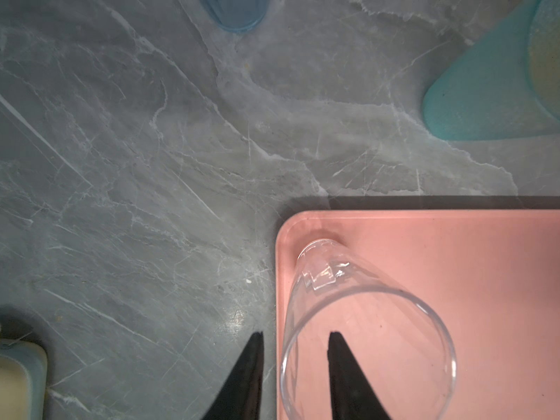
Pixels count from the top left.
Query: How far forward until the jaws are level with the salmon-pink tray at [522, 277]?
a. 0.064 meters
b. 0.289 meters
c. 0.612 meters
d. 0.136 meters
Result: d. 0.136 meters
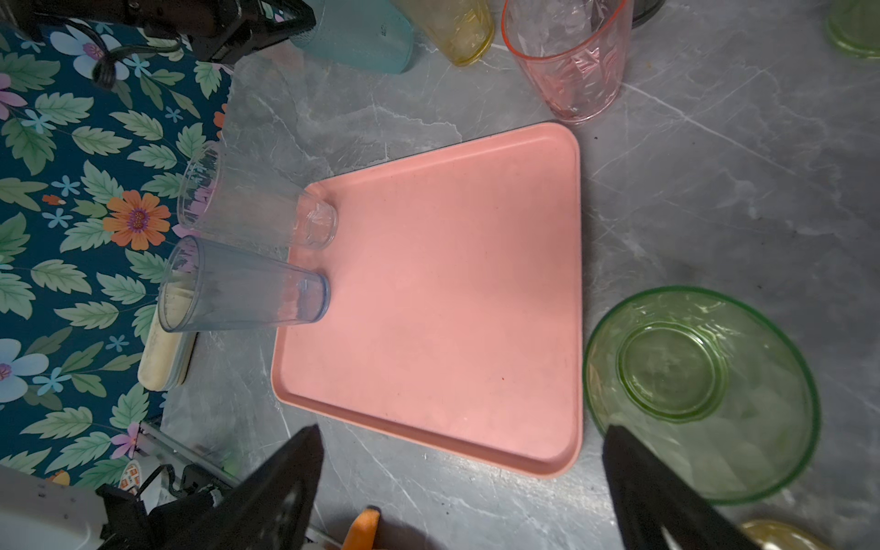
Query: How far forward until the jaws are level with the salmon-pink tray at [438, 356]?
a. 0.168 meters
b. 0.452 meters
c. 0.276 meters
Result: a. 0.168 meters
